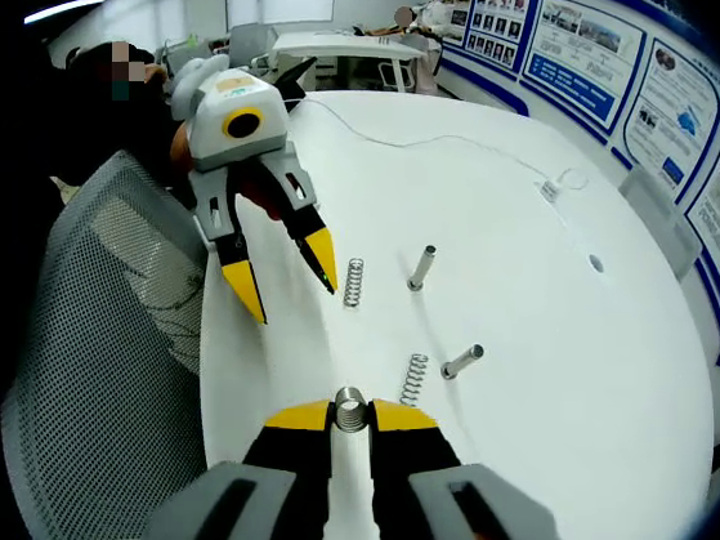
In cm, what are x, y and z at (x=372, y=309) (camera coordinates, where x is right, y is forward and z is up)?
(1.3, 26.3, -3.9)

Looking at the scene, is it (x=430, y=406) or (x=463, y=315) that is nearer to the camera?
(x=430, y=406)

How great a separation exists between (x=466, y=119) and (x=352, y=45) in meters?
1.521

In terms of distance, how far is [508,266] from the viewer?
316 millimetres

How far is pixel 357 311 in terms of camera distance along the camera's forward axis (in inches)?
10.29

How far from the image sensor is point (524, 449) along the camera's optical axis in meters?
0.184

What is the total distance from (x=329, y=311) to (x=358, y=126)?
0.419 m

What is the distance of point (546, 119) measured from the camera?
1770 mm

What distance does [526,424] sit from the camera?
199 mm

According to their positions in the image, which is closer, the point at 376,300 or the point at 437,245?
the point at 376,300

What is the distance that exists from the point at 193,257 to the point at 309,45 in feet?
6.420

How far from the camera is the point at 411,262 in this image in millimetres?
304

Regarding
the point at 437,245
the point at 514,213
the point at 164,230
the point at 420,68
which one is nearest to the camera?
the point at 164,230

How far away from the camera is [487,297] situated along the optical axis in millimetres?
285

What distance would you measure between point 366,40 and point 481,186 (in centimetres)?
234.7

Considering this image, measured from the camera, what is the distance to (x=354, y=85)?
240.4 cm

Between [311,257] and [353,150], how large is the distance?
0.316 metres

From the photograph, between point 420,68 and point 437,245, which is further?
point 420,68

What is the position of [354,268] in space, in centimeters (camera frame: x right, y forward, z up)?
(-0.5, 28.4, 0.1)

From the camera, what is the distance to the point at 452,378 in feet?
0.747

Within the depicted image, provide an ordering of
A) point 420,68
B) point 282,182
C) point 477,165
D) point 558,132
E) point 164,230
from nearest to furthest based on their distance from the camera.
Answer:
point 282,182 < point 164,230 < point 477,165 < point 558,132 < point 420,68

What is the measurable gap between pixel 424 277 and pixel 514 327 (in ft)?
0.398

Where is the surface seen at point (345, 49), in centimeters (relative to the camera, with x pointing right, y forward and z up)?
(-8.9, 149.6, 159.8)
